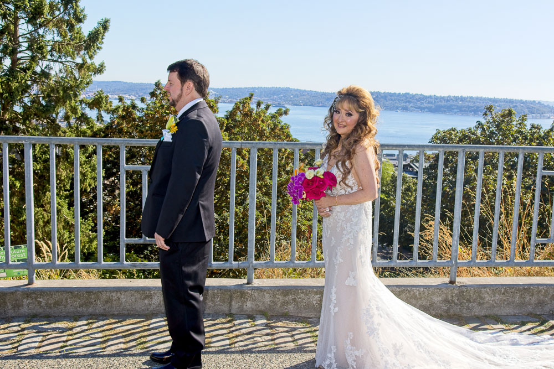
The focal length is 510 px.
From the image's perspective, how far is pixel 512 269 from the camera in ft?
17.9

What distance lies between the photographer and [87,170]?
21938mm

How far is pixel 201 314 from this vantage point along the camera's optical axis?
3240mm

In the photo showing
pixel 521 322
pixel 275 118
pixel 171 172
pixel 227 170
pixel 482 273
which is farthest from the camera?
pixel 275 118

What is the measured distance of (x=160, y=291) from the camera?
167 inches

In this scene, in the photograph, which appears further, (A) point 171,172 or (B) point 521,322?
(B) point 521,322

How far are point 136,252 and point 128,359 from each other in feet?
58.3

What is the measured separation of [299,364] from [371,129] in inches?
65.7

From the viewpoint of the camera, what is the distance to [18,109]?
22.0m

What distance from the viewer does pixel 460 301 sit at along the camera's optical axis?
4.53 m

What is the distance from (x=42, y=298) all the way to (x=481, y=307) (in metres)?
3.75

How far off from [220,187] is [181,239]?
16.5 m

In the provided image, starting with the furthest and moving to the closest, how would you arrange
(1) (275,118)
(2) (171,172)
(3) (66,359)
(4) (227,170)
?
1. (1) (275,118)
2. (4) (227,170)
3. (3) (66,359)
4. (2) (171,172)

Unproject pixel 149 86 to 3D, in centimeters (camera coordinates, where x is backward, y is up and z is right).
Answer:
(-2420, 467, -602)

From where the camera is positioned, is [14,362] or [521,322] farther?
[521,322]

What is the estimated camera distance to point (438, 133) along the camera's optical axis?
1233 inches

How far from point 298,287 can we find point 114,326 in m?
1.53

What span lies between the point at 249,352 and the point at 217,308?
2.55 ft

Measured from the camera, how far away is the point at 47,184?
20.9m

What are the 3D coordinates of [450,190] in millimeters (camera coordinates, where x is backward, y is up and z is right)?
(-24938, -270, 8467)

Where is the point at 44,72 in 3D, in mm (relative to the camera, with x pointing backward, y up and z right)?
(-23359, 5110, -10638)

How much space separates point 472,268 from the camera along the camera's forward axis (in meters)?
5.51

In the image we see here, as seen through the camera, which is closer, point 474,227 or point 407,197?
point 474,227
